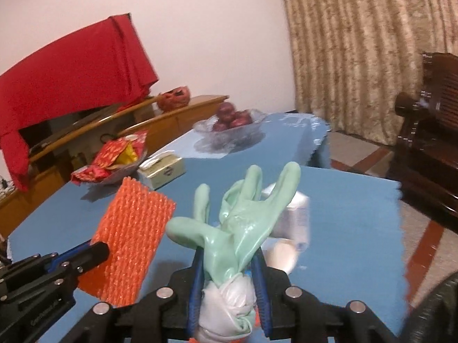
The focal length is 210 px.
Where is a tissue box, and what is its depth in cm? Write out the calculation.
Location: (162, 168)
Endpoints: (156, 155), (171, 181)
Size in the image = √((171 - 156)² + (181 - 155)²) = 30 px
Real size ≈ 8.7 cm
Depth = focal length · real size / size in the image = 210 · 8.7 / 30 = 60.9 cm
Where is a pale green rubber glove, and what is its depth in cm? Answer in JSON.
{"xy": [242, 218], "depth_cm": 11.8}
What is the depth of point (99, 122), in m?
1.04
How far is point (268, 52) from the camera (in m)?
1.92
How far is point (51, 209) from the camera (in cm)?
66.2
